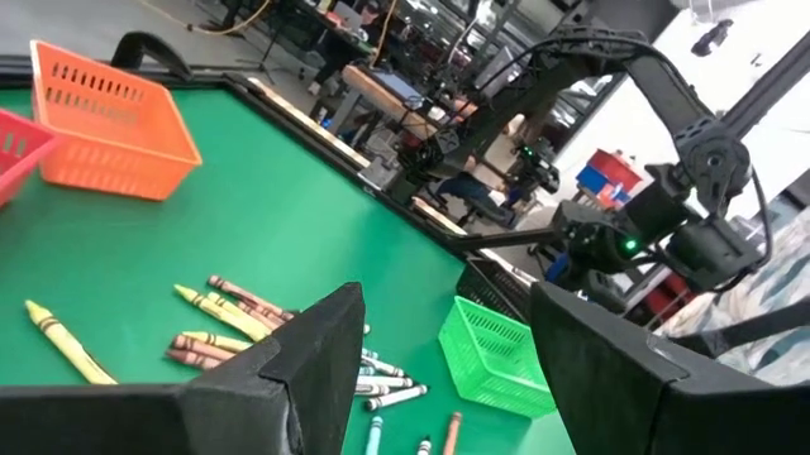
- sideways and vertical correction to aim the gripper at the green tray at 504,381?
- 8.0 cm to the right, 21.3 cm down
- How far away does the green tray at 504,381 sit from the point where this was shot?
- roughly 39.0 cm
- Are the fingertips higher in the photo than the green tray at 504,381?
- yes
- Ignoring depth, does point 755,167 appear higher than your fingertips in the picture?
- yes
